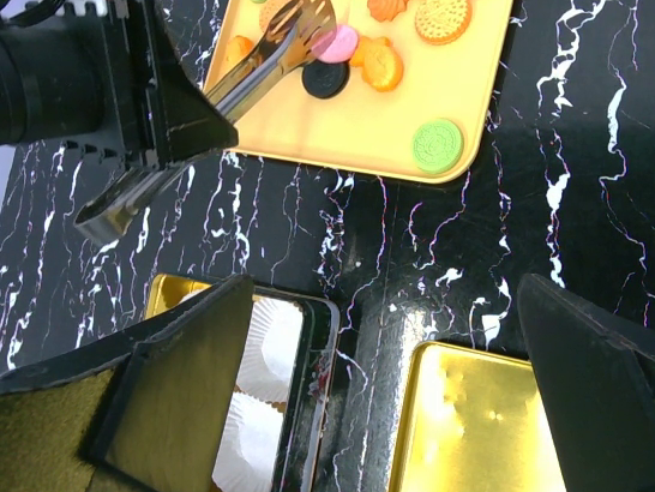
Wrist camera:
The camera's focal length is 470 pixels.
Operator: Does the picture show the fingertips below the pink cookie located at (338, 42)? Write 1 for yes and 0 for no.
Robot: 1
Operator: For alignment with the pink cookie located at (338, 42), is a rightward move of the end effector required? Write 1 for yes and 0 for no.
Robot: 0
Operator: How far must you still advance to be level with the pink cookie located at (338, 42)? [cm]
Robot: 31.7 cm
